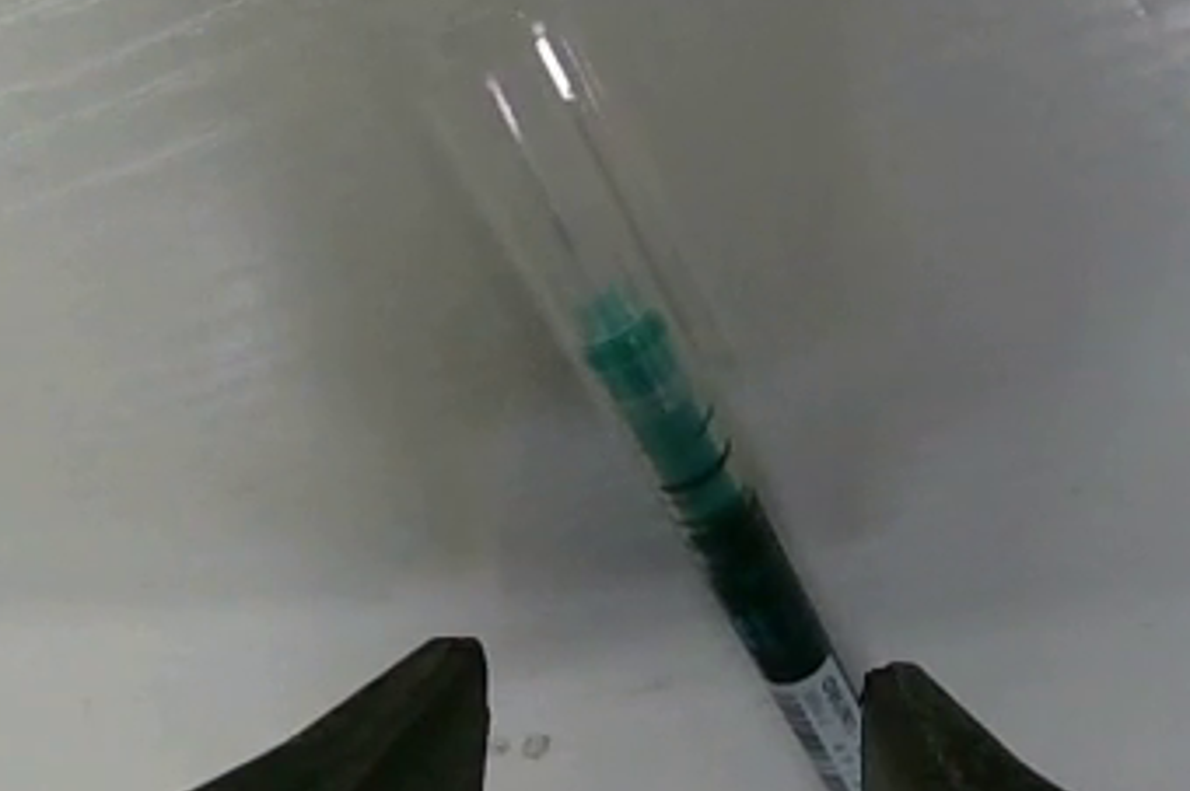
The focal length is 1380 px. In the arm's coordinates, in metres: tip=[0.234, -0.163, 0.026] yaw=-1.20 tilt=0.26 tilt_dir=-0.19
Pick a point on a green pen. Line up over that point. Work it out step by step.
Green pen: pixel (505, 89)
Going straight down, the gripper lands at: (650, 576)
Offset right in the picture ≈ -0.012 m
Offset up in the picture ≈ 0.060 m
Picture right, in the arm's axes = (cos(yaw), sin(yaw)) = (cos(-1.20), sin(-1.20)) = (0.362, -0.932)
Picture up, in the arm's axes = (-sin(yaw), cos(yaw)) = (0.932, 0.362)
Move = offset right * picture right + offset up * picture up = -0.012 * (0.362, -0.932) + 0.060 * (0.932, 0.362) = (0.052, 0.033) m
Goal = tip + move = (0.234, -0.163) + (0.052, 0.033) = (0.286, -0.130) m
Distance to move = sqrt(0.052^2 + 0.033^2) = 0.062 m
Already lined up (within 0.02 m)? 0.062 >= 0.02, so no
